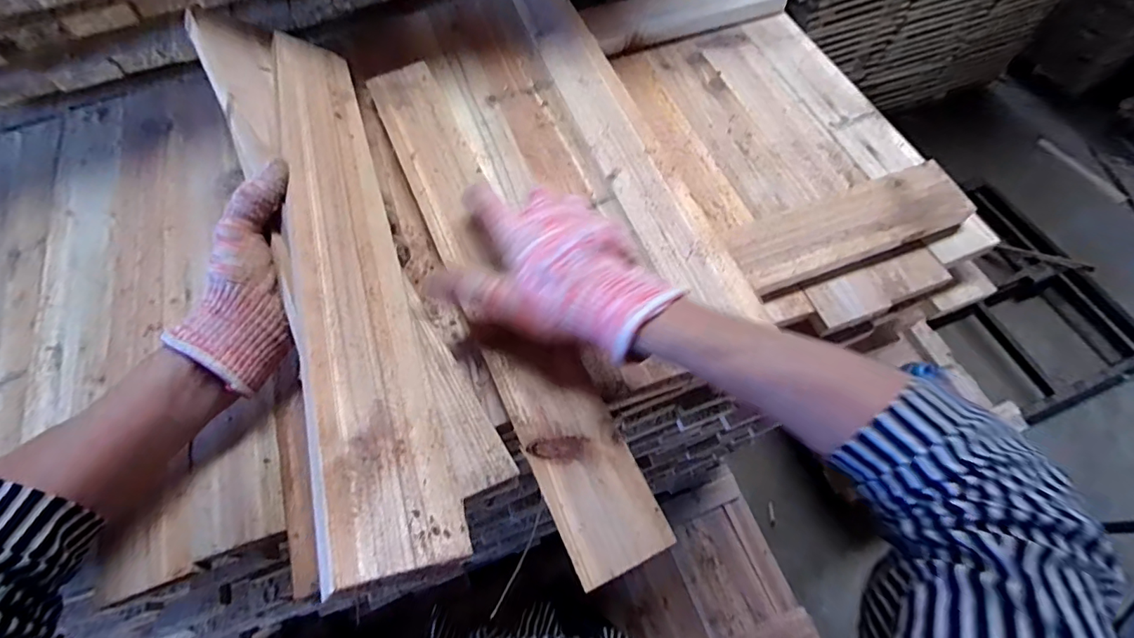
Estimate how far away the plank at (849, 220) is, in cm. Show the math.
Edge pixels: (739, 268), (962, 191)
Real size ≈ 21.0 cm
Size in the image = √((962 - 739)² + (268 - 191)²) = 236 px
Focal length ≈ 490 px
Depth = focal length · real size / size in the image = 490 · 21.0 / 236 = 43.6 cm
